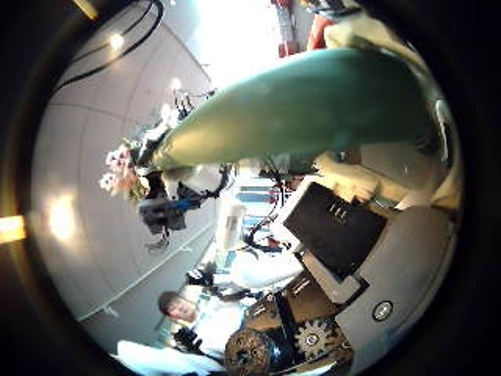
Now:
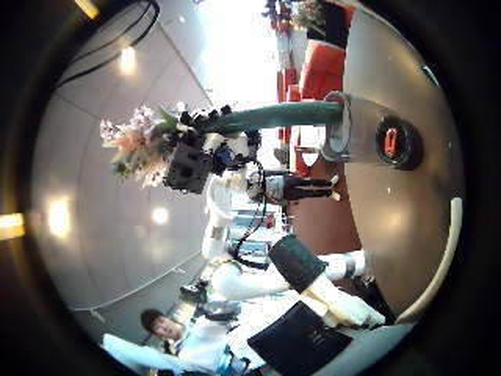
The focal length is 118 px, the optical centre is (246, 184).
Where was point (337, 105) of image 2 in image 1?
moved
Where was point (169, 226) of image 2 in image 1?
hidden
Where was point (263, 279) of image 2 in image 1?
[280, 257]
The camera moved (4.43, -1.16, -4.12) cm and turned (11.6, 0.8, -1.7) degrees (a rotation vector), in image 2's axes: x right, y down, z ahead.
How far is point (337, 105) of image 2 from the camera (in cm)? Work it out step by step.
Same point in image 1: it moved, so can't triangulate
Depth ≈ 12.2 cm
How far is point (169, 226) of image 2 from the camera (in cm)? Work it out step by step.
Same point in image 1: hidden, so can't triangulate
Depth ≈ 182.2 cm
